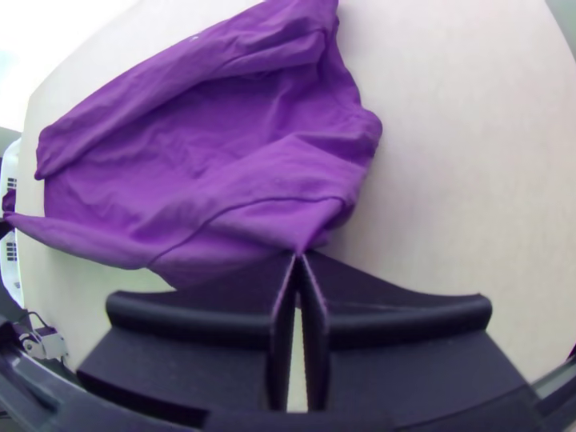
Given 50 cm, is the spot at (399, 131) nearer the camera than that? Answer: yep
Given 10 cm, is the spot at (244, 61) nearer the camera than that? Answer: nope
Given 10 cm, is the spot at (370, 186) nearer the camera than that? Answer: nope
